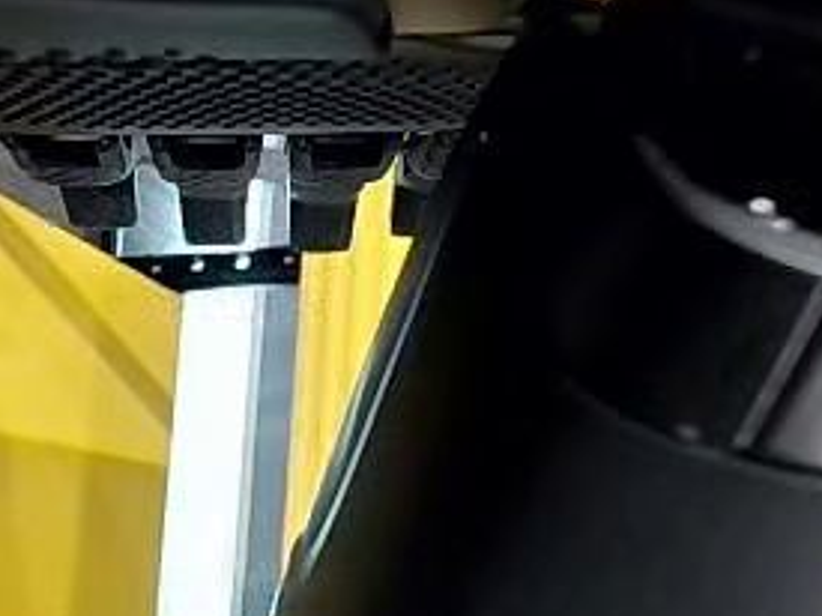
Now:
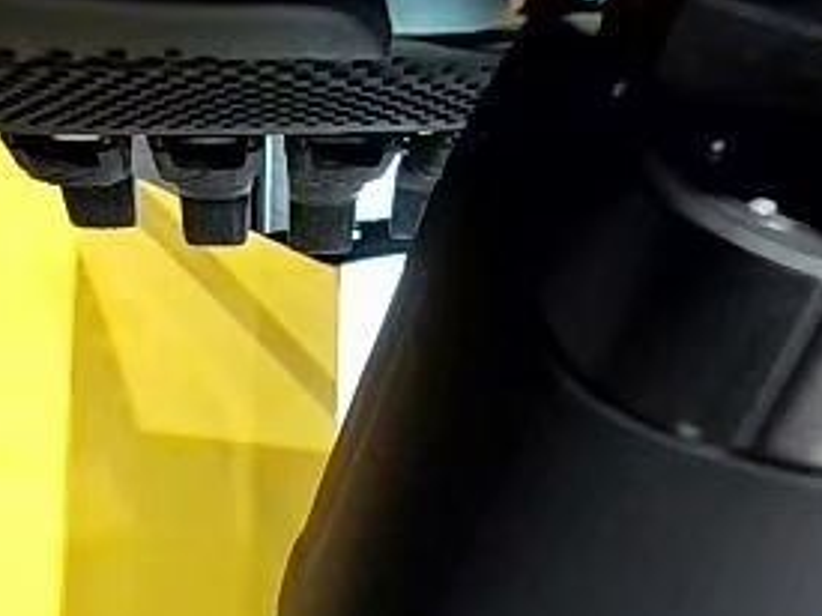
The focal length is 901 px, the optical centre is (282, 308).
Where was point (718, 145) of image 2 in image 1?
on the gripper
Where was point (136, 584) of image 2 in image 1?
out of view
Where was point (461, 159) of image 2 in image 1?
on the gripper
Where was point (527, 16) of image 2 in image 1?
on the gripper
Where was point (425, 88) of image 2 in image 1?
on the gripper
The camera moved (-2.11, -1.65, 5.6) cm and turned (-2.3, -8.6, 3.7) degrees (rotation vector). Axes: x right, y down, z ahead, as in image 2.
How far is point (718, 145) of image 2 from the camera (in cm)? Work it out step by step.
Same point in image 1: it moves with the camera, so can't triangulate
Estimated depth ≈ 5.4 cm
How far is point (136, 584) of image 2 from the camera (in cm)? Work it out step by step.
Same point in image 1: out of view, so can't triangulate
Estimated depth ≈ 63.3 cm
